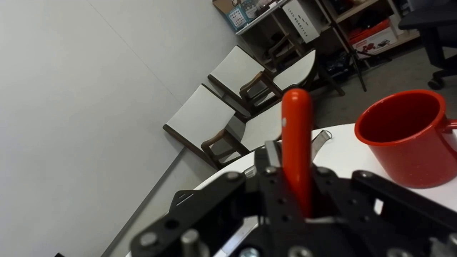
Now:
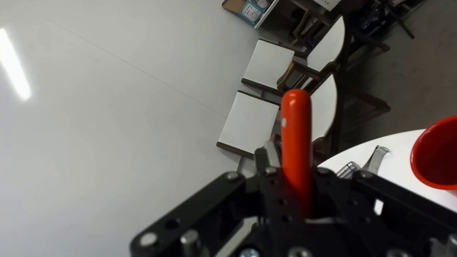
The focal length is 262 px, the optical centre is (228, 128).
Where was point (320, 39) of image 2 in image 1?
[290, 65]
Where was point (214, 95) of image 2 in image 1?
[177, 79]
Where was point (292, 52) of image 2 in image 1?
[262, 68]
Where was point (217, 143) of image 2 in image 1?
[165, 126]
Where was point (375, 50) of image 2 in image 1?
[332, 92]
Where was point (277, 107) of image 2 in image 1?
[233, 111]
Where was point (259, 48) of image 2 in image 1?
[234, 53]
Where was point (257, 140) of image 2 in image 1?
[204, 136]
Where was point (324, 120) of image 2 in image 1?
[273, 131]
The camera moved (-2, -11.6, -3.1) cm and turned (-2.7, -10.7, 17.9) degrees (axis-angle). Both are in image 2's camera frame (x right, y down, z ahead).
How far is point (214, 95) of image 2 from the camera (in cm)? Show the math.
Match in image 1: (177, 79)
Lens distortion: small
With the camera's turn undone = (177, 79) rotated by (2.7, 10.7, -17.9) degrees = (211, 78)
Parallax in y = 78 - 95 = -17 px
Pixels from centre = 78 - 128 = -50 px
Depth = (focal length · move down - pixels from centre · move ahead) / parallax = (262 · (-11.6) - (-50) · (-3.1)) / (-17) = (-3039.2 - 155) / (-17) = -3194.2 / (-17) = 187.9 cm
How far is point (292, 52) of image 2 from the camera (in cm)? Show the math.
Match in image 1: (262, 68)
Lens distortion: small
With the camera's turn undone = (262, 68) rotated by (2.7, 10.7, -17.9) degrees = (290, 37)
Parallax in y = 37 - 52 = -15 px
Pixels from centre = 37 - 128 = -91 px
Depth = (focal length · move down - pixels from centre · move ahead) / parallax = (262 · (-11.6) - (-91) · (-3.1)) / (-15) = (-3039.2 - 282.1) / (-15) = -3321.3 / (-15) = 221.4 cm
